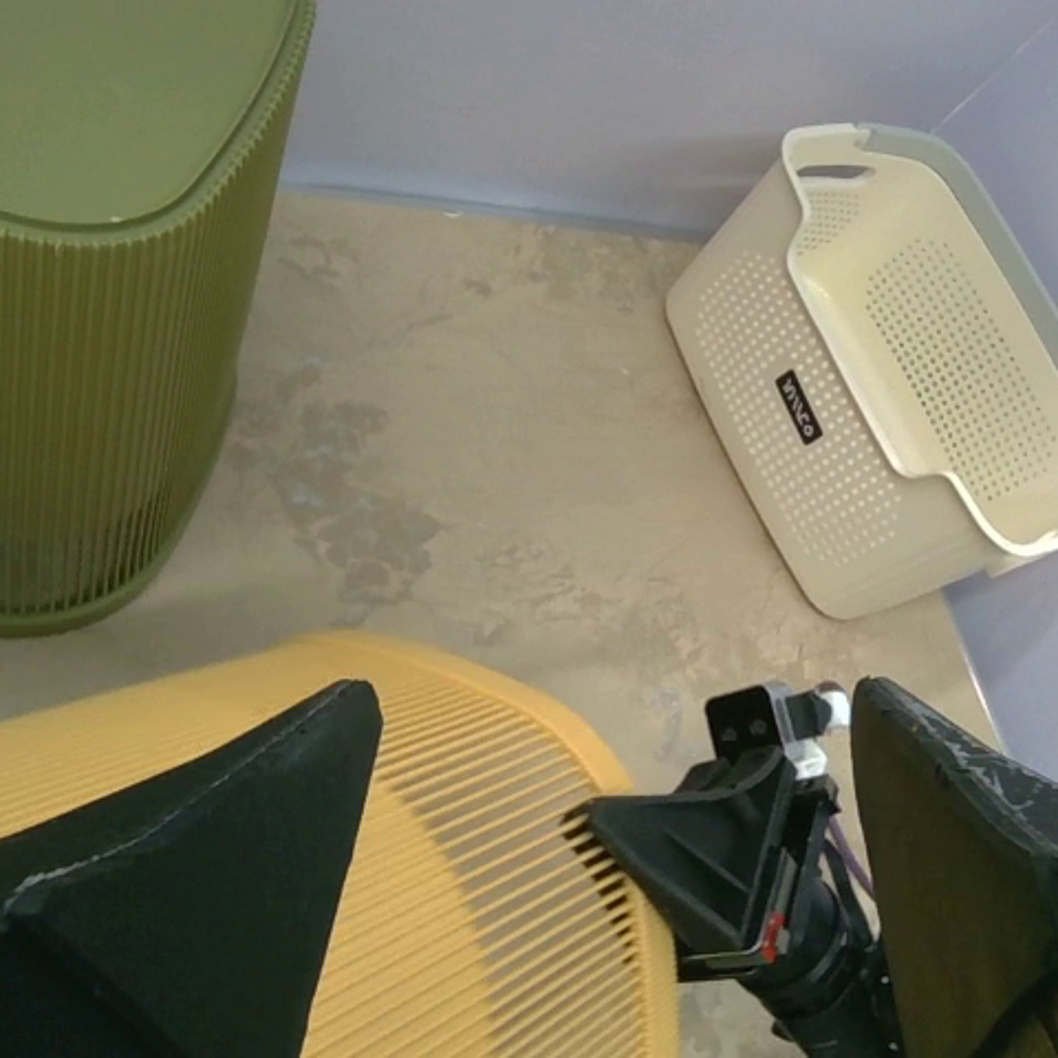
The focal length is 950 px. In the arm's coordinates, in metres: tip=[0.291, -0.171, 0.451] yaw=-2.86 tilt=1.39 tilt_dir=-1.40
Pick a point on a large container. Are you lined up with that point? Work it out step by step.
Large container: pixel (1, 159)
Going straight down, the gripper lands at: (182, 954)
Gap right in the image ≈ -0.136 m
Gap up in the image ≈ 0.177 m
Image right, in the arm's axes = (cos(yaw), sin(yaw)) = (cos(-2.86), sin(-2.86)) = (-0.961, -0.278)
Image up, in the arm's axes = (-sin(yaw), cos(yaw)) = (0.278, -0.961)
Move = gap right × image right + gap up × image up = -0.136 × (-0.961, -0.278) + 0.177 × (0.278, -0.961) = (0.180, -0.132) m
Target = tip + move = (0.291, -0.171) + (0.180, -0.132) = (0.471, -0.303) m
Distance to move = √(0.180² + (-0.132)²) = 0.223 m
Lined up (within 0.02 m)? 0.223 ≥ 0.02, so no
